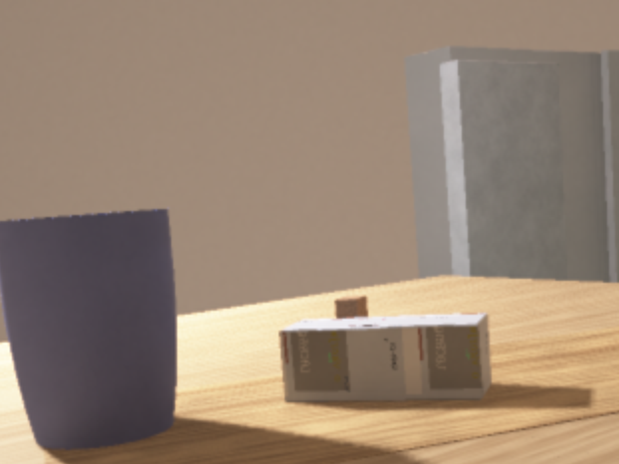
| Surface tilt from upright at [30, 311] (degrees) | 2° |
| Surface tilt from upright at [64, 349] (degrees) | 4° |
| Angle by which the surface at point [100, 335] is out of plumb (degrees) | 3° |
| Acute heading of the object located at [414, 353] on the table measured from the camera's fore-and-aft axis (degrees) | 71° |
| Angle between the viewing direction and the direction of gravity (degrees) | 88° |
